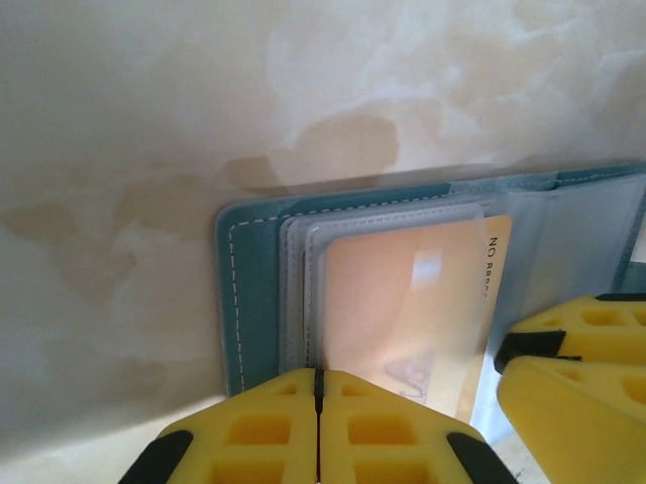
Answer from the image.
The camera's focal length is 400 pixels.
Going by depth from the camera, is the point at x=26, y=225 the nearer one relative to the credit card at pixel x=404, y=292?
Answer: yes
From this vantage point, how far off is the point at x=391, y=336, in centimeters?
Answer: 9.7 cm
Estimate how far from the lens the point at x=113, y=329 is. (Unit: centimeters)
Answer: 7.7 cm
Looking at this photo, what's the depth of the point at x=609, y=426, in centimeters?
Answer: 8.2 cm
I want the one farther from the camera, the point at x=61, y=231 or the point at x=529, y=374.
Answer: the point at x=529, y=374
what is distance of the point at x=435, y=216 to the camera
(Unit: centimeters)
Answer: 9.1 cm
